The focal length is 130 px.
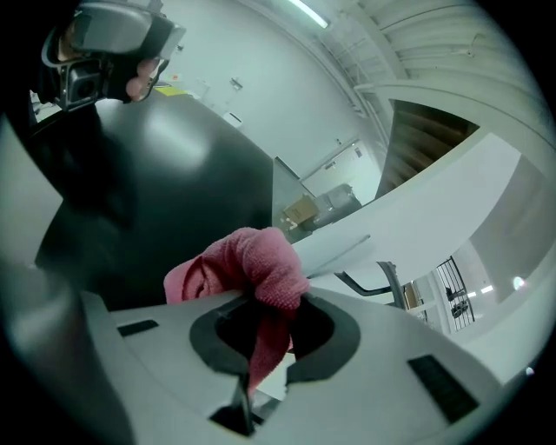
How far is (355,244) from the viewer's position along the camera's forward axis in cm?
100.6

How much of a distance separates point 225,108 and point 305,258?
11.211 feet

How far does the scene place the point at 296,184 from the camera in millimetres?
3614

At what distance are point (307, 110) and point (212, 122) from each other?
3.208m

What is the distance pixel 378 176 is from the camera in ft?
11.018

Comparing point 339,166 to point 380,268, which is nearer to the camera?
point 380,268

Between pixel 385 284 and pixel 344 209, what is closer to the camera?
pixel 385 284

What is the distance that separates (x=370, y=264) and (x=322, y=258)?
1.406 feet

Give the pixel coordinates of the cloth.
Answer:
(253, 273)

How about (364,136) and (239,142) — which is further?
(364,136)

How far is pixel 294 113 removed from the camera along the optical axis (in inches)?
97.23

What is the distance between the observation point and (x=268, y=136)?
9.461ft

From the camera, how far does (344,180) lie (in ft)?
11.886

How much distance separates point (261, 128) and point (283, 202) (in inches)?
74.12

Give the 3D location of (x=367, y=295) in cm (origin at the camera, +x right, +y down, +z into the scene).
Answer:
(64.9, 53.1, 74.2)

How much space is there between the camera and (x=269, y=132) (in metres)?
2.803

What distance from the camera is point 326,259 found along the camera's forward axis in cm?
118.3

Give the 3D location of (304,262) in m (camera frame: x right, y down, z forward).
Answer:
(0.283, 0.427, 1.257)
